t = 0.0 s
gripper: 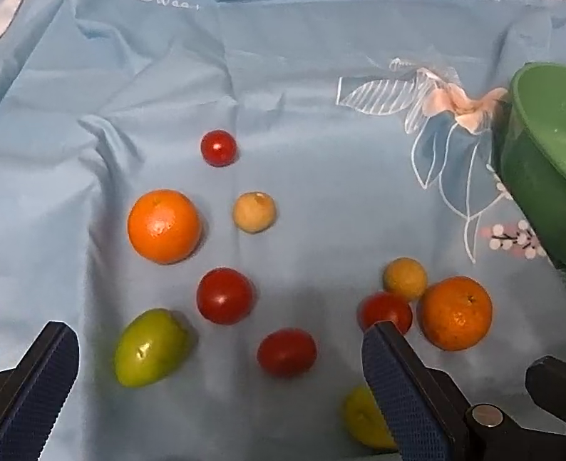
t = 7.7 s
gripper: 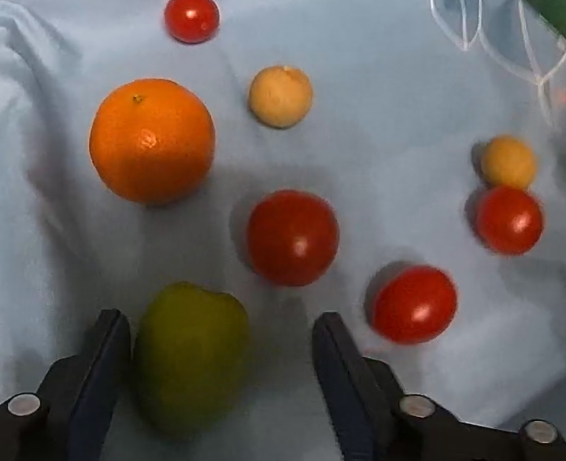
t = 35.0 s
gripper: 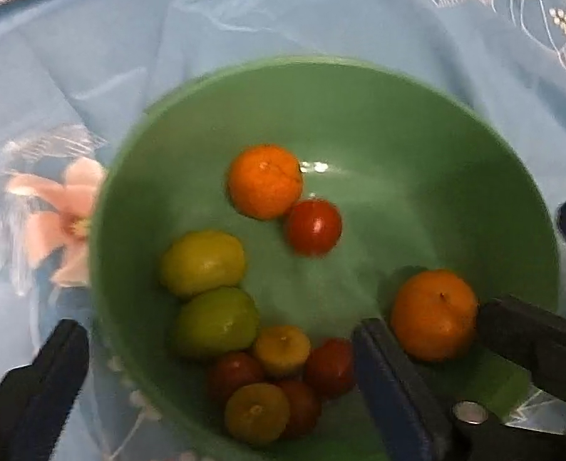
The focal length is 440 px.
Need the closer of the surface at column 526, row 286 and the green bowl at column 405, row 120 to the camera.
Closer: the surface at column 526, row 286
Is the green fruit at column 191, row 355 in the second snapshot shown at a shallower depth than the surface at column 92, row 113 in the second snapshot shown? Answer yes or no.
Yes.
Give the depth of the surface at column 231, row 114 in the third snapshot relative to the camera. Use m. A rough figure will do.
About 0.23 meters.
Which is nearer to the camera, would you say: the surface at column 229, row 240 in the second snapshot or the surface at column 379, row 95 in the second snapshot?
The surface at column 229, row 240 in the second snapshot, by the look of it.
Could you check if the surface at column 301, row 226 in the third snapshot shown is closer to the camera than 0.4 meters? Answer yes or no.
Yes.
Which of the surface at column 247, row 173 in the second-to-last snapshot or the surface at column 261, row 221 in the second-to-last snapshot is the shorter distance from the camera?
The surface at column 261, row 221 in the second-to-last snapshot is closest.
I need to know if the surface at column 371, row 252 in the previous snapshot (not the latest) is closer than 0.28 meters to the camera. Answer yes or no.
Yes.
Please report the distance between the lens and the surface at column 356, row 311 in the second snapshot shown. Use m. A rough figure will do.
Somewhere near 0.15 meters.
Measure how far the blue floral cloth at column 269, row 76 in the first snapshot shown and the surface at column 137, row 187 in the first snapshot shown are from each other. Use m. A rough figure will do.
About 0.16 meters, straight-line.
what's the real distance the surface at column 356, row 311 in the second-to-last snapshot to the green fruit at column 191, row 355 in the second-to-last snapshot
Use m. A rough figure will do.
I'd say 0.07 meters.
